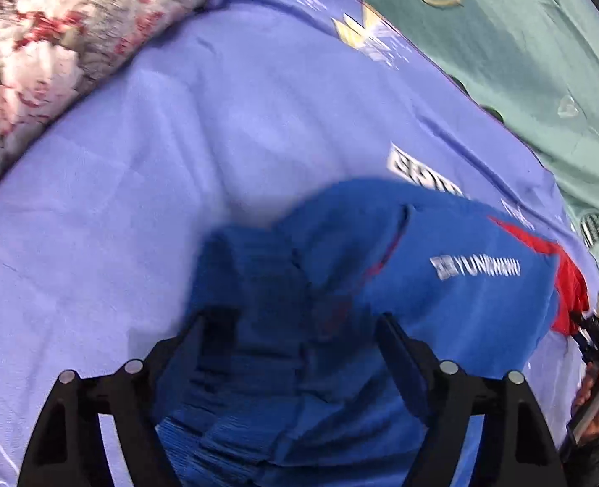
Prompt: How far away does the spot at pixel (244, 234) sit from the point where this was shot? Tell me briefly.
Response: It's 0.135 meters away.

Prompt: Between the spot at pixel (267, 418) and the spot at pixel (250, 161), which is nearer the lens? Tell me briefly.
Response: The spot at pixel (267, 418), I think.

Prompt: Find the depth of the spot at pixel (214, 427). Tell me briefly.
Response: 0.098 meters from the camera.

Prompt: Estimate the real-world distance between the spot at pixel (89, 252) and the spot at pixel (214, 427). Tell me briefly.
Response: Roughly 0.116 meters.

